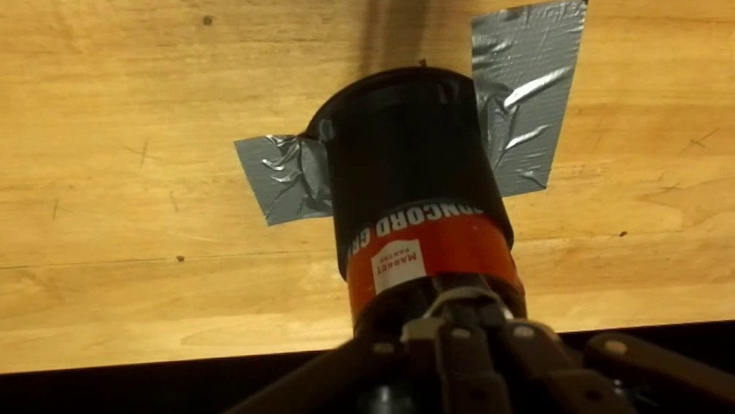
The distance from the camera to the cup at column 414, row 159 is 225 millimetres.
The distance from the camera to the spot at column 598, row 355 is 120 millimetres.
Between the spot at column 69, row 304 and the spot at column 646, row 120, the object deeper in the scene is the spot at column 69, row 304.
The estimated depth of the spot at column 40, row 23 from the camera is 211 millimetres.
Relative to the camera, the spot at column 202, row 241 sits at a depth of 334 millimetres.
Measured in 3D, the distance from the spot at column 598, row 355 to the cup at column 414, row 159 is 121 millimetres.
